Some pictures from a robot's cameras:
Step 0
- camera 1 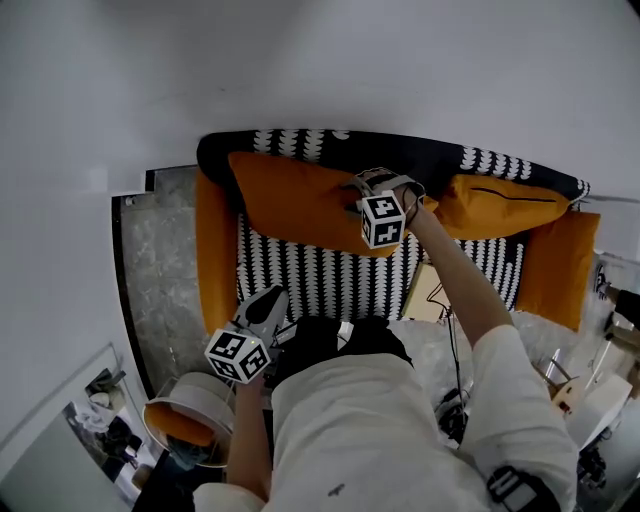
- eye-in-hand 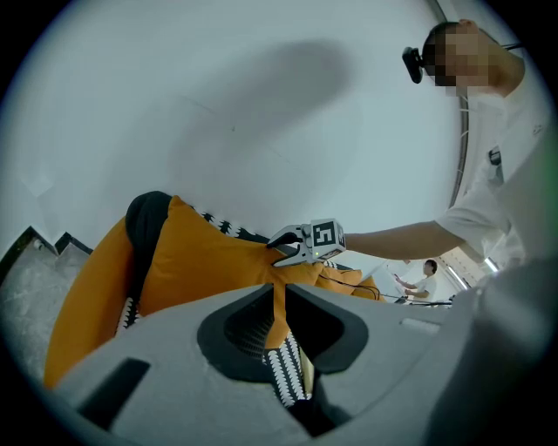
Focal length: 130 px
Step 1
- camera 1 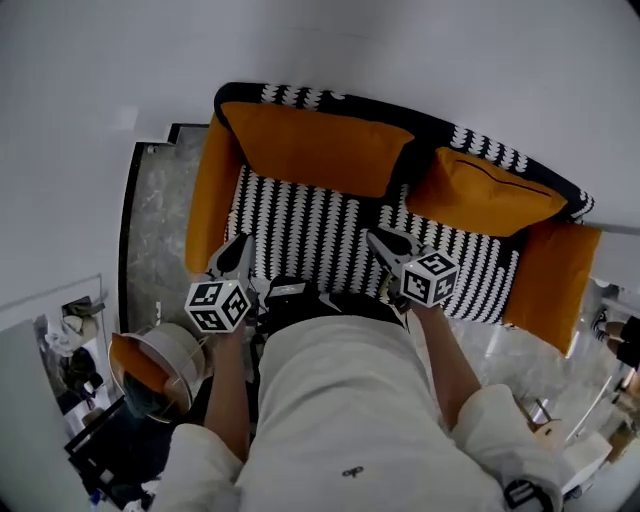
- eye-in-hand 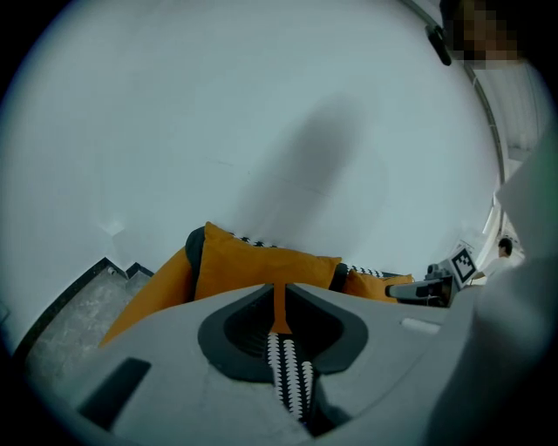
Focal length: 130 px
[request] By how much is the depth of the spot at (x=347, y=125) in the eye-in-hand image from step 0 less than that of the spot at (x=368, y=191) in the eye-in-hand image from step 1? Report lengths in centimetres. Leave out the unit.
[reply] 14.4
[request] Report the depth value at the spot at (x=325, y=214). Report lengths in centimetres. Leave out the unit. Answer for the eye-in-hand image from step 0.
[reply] 58.9
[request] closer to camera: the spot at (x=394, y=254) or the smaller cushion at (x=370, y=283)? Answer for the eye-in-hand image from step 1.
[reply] smaller cushion at (x=370, y=283)
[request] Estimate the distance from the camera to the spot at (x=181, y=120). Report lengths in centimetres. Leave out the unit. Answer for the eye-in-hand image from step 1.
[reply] 38.3
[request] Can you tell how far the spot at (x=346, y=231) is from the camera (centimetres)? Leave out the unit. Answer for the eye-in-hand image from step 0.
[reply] 71.5
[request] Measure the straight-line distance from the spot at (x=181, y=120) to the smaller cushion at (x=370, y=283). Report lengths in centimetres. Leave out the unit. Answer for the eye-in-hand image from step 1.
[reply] 106.0
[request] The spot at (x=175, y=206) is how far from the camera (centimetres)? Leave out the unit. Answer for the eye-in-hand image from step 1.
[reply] 52.3
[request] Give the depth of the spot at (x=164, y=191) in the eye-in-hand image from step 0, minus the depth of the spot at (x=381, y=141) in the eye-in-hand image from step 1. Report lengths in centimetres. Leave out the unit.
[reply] -9.1
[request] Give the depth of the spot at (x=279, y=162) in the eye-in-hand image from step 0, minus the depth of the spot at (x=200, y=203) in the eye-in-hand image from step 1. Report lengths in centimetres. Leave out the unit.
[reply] -12.4
